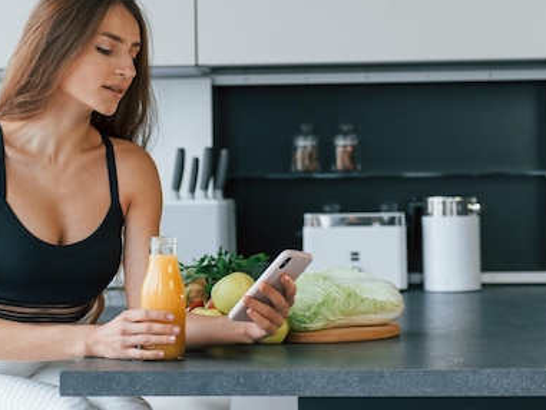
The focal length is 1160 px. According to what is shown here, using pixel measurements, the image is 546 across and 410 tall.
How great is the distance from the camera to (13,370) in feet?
6.50

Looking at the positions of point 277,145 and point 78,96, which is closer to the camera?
point 78,96

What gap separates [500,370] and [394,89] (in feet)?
7.29

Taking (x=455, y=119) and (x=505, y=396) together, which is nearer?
(x=505, y=396)

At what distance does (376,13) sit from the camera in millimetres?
3251

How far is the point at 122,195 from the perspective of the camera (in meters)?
2.12

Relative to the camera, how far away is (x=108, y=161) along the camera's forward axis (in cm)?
214

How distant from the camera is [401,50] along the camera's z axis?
128 inches

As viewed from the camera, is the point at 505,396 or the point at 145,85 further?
the point at 145,85

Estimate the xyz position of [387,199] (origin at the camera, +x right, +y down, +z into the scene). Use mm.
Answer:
(368, -16, 3730)

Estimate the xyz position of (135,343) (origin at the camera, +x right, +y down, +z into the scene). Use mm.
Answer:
(-198, 199, 1677)

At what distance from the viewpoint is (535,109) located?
146 inches

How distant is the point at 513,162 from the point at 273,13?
97 cm

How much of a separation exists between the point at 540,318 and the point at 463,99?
1447mm

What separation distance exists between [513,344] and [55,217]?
0.81 meters

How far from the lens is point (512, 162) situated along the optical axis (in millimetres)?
3702

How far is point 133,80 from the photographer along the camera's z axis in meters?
2.17

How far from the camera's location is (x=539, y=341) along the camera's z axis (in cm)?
190

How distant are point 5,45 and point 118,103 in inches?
49.9

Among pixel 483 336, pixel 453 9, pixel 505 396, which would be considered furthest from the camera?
pixel 453 9

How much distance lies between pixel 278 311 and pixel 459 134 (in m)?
2.02

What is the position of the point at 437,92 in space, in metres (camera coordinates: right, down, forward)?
(0.53, -0.36, 3.70)

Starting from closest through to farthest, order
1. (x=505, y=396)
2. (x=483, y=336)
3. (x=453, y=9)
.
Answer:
(x=505, y=396) < (x=483, y=336) < (x=453, y=9)
